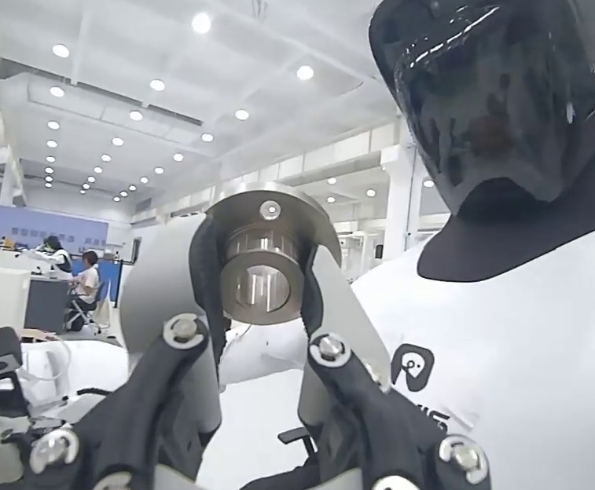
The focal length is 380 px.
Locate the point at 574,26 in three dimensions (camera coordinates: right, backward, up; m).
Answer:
(0.191, -0.268, 0.151)

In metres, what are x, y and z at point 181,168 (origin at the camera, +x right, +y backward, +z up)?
(-2.569, -8.166, 1.704)

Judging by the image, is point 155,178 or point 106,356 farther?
point 155,178

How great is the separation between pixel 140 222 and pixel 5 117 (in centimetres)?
336.5

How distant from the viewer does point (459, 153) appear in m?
0.340

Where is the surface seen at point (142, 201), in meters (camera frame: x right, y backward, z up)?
(-3.339, -7.859, 0.952)

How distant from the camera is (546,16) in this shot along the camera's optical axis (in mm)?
270

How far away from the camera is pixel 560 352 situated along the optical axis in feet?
0.771

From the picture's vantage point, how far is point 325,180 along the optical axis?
8028 millimetres

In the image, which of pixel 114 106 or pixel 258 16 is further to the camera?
pixel 114 106

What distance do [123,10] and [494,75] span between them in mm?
6105

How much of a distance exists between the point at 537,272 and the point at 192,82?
22.531 feet

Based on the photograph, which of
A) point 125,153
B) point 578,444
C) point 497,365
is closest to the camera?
point 578,444

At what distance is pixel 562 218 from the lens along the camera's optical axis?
315 millimetres

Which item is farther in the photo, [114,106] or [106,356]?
[114,106]

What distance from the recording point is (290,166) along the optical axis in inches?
320.47

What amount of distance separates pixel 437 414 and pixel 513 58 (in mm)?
261

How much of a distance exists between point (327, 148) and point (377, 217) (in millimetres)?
1718

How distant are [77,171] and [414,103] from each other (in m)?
8.564

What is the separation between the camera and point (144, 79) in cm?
624.7

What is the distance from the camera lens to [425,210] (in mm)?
6876

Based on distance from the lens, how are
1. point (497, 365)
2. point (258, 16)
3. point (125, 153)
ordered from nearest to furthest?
point (497, 365) → point (258, 16) → point (125, 153)

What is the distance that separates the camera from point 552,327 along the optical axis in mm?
247
